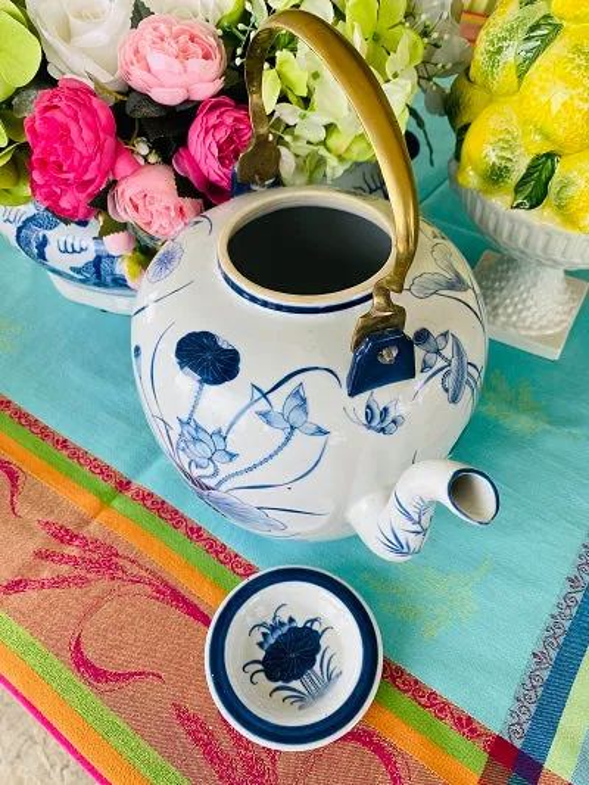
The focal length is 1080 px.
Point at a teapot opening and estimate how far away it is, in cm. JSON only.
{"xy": [307, 251], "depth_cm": 61.4}
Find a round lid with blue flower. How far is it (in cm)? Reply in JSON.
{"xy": [293, 659], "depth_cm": 59.3}
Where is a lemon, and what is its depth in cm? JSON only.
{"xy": [494, 150], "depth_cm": 64.0}
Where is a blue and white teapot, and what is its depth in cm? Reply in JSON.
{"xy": [314, 342], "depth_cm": 52.8}
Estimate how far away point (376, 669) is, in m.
0.578
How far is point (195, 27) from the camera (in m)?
0.597
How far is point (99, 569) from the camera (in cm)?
64.3
